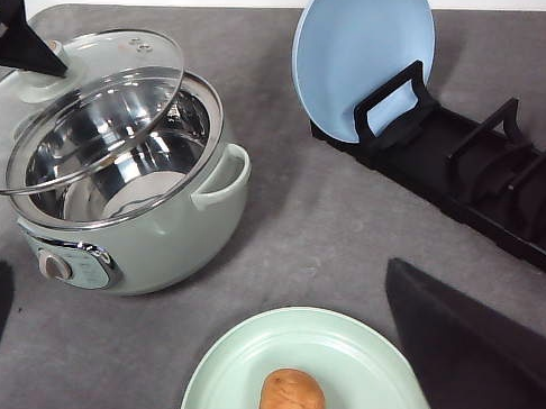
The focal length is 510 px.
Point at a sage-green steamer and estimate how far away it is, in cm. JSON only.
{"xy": [135, 178], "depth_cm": 63.1}
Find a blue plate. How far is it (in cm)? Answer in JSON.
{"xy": [364, 43], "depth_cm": 59.1}
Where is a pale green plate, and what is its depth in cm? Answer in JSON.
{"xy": [325, 341], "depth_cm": 45.2}
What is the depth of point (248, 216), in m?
0.583
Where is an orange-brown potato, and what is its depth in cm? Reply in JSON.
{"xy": [291, 399], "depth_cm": 38.6}
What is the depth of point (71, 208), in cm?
58.7
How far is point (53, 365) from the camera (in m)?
0.512
